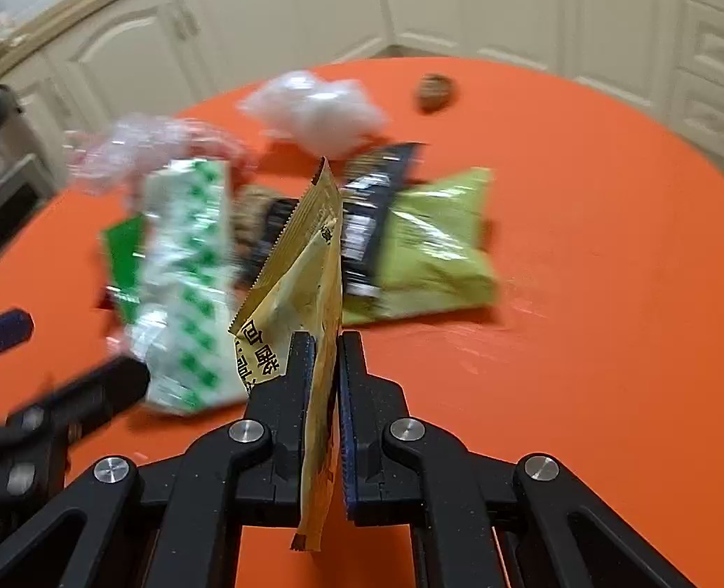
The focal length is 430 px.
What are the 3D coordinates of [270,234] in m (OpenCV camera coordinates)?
(-0.042, -0.027, 0.193)

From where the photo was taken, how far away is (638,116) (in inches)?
8.58

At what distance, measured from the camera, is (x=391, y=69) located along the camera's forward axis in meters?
0.305

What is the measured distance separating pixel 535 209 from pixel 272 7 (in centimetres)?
139.6

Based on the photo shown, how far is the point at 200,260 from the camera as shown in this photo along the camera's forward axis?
18.4 centimetres

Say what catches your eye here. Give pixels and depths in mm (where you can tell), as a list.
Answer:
- orange table [641,312]: 152 mm
- yellow wrapper [304,277]

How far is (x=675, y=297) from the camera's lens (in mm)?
151

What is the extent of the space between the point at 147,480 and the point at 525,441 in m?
0.118

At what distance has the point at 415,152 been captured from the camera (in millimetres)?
200

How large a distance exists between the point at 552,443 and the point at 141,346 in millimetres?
164

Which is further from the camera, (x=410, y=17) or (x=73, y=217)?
(x=410, y=17)

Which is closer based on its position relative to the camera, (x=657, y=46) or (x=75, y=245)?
(x=75, y=245)

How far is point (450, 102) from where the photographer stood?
26.2cm

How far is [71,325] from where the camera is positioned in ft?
0.698

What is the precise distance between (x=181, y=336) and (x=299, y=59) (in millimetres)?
1495

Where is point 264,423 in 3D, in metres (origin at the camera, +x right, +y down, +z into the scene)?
(-0.020, 0.027, 0.086)

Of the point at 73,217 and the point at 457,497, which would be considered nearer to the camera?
the point at 457,497

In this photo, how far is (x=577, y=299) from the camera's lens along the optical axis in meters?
0.163
